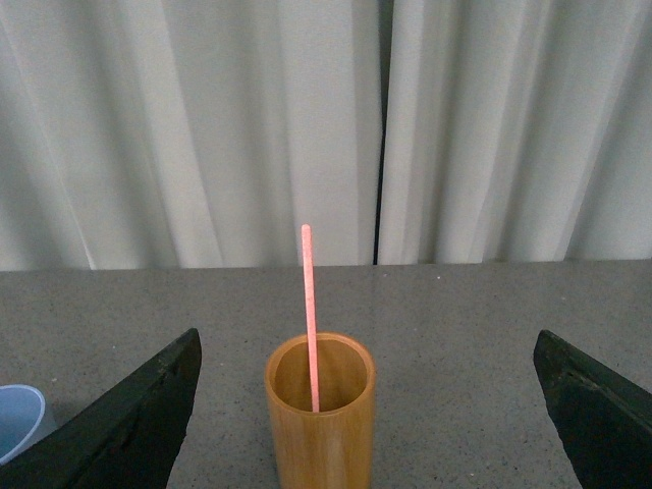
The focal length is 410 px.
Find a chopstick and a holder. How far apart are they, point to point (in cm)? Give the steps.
Chopstick: pixel (308, 317), depth ~ 31.2 cm
Holder: pixel (321, 422), depth ~ 26.1 cm
Offset across the image ~ 6.1 cm
Depth offset = 31.2 - 26.1 = 5.1 cm
Straight-line distance = sqrt(offset across the image**2 + depth offset**2) = sqrt(6.1**2 + 5.1**2) = 8.0 cm
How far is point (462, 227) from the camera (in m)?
0.63
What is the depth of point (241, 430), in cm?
39.5
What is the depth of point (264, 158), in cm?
59.3
